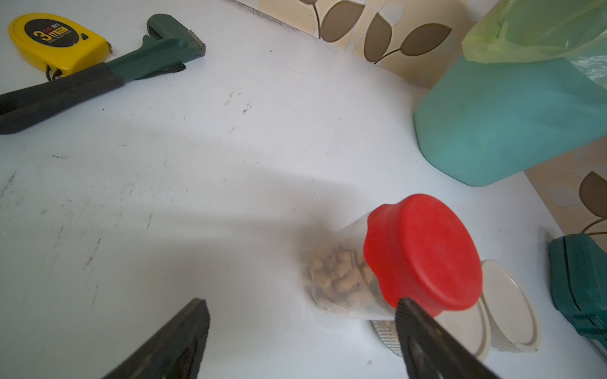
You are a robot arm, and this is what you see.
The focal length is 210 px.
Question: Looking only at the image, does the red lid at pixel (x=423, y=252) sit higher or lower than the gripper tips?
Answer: higher

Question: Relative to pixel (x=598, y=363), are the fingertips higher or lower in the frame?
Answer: higher

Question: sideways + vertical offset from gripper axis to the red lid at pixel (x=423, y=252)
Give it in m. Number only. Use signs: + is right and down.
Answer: +0.067, -0.006

